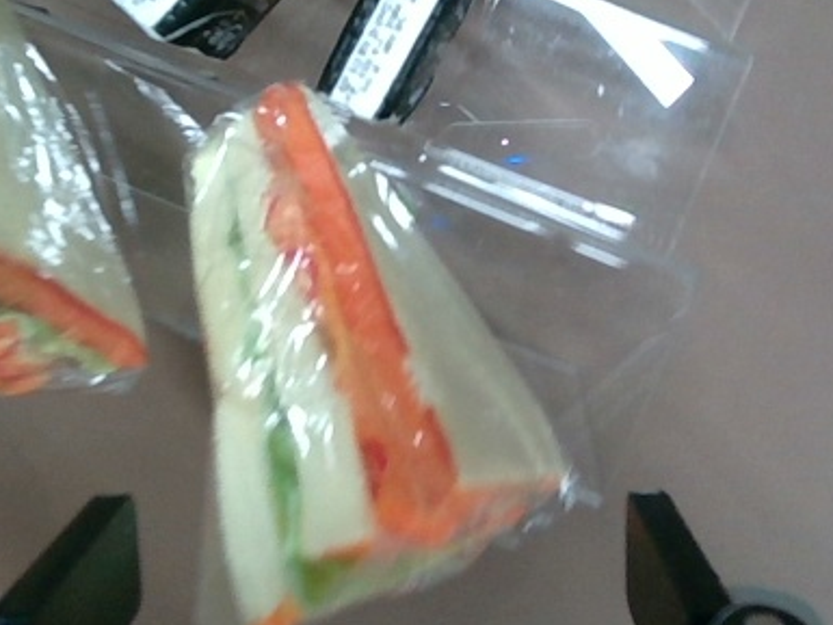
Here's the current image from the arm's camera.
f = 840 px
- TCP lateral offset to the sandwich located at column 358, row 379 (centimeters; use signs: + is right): -0.8
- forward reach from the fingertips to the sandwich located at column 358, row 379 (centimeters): 2.3
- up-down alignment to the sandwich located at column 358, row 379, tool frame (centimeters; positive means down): -1.6
